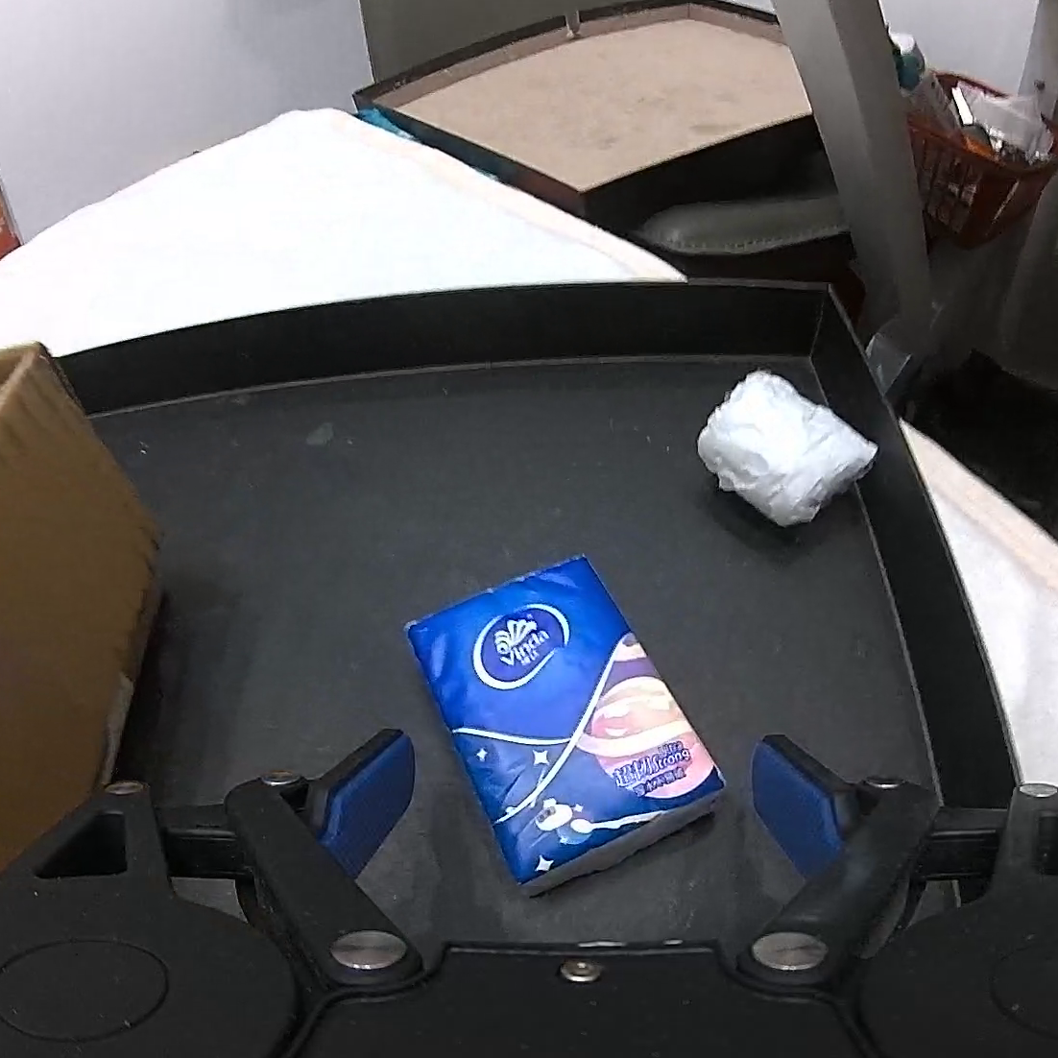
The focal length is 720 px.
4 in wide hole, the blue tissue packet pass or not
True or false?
True.
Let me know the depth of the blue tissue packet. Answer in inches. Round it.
Around 6 in.
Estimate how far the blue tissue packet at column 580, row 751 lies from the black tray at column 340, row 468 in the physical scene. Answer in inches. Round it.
Around 5 in.
